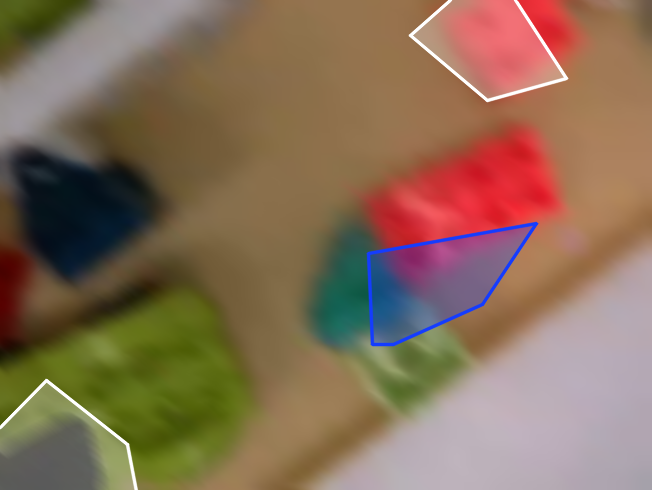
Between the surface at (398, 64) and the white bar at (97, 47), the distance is ten centimetres.
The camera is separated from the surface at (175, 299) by nineteen centimetres.
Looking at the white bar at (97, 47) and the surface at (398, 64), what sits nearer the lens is the white bar at (97, 47).
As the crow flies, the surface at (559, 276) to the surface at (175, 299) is fourteen centimetres.
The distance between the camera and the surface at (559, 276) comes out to twenty-one centimetres.
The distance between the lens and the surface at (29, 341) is twenty-two centimetres.
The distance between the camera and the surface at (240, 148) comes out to twenty-one centimetres.
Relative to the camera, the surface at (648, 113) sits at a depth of twenty centimetres.
